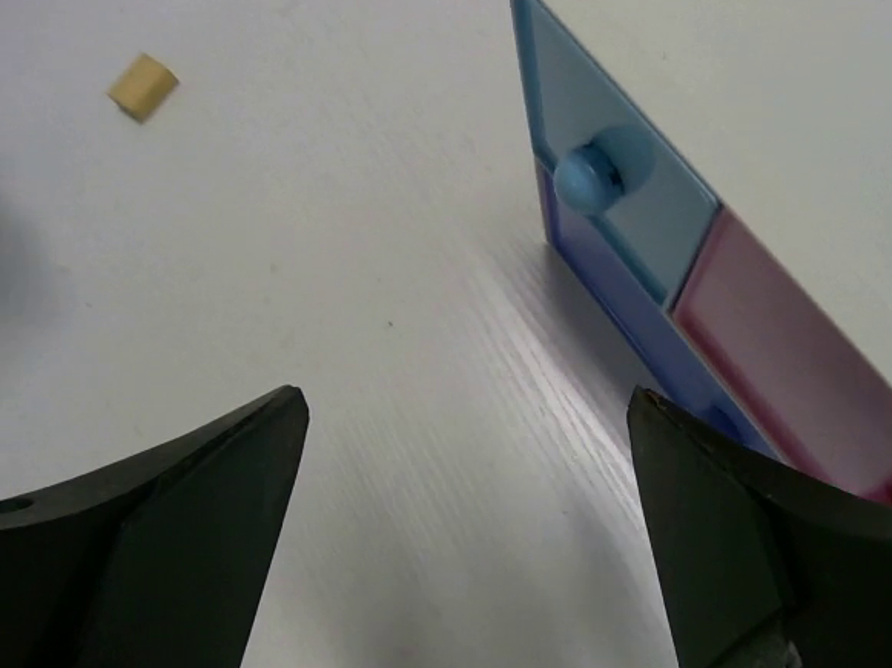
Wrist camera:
| deeper object, the small beige block vs the small blue drawer at x=616, y=169 | The small beige block |
| the small beige block est. width | 3.4 cm |
| closer: the pink drawer at x=826, y=410 or the round knob at x=588, y=181 | The pink drawer |
